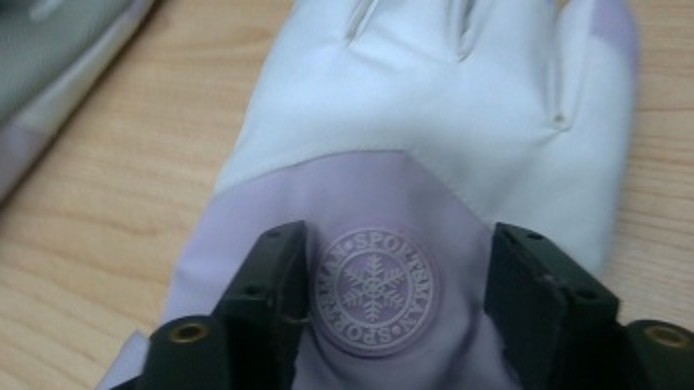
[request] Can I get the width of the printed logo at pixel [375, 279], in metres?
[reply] 0.027 metres.
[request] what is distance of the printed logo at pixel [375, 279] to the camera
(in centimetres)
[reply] 9.7 centimetres.
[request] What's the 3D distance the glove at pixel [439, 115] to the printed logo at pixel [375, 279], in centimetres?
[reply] 4.6 centimetres.
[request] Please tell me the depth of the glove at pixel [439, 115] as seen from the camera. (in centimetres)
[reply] 11.0 centimetres.
